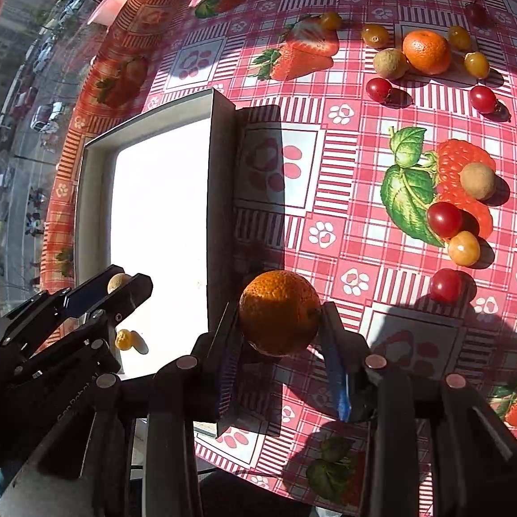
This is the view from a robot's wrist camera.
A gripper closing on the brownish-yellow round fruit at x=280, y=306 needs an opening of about 3.3 cm.
